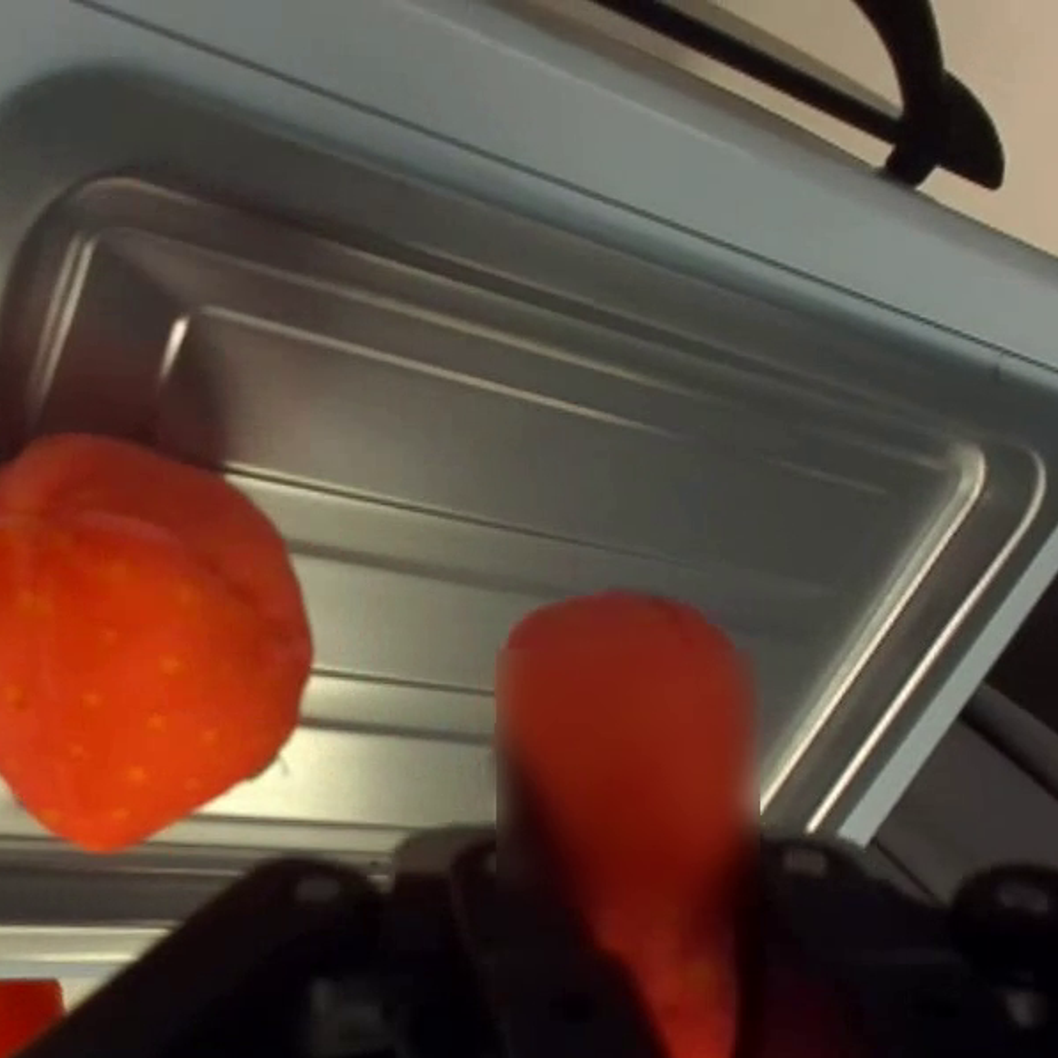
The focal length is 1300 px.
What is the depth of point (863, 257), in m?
0.222
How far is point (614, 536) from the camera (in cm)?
24.4
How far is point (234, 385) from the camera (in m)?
0.195
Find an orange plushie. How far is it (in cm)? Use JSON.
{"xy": [105, 587], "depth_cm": 16.0}
